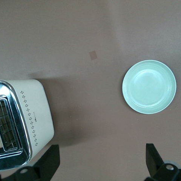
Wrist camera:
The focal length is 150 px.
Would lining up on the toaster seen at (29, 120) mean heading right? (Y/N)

N.

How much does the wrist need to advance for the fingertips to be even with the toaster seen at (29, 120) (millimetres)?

244 millimetres.

